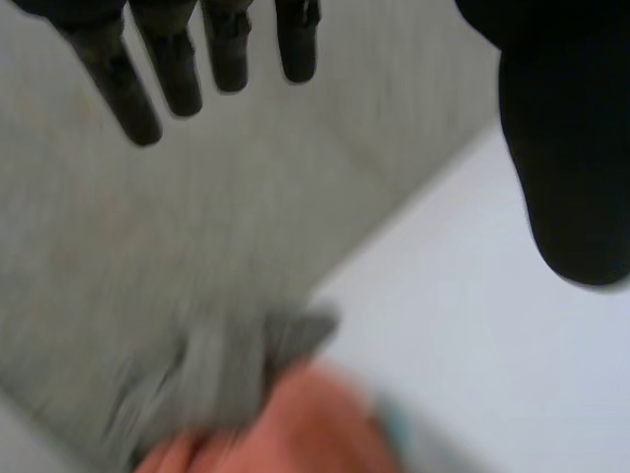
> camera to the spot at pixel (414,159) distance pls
71.3 centimeters
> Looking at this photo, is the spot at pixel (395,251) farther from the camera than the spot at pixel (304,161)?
No
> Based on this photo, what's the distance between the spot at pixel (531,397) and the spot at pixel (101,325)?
53.1 centimeters
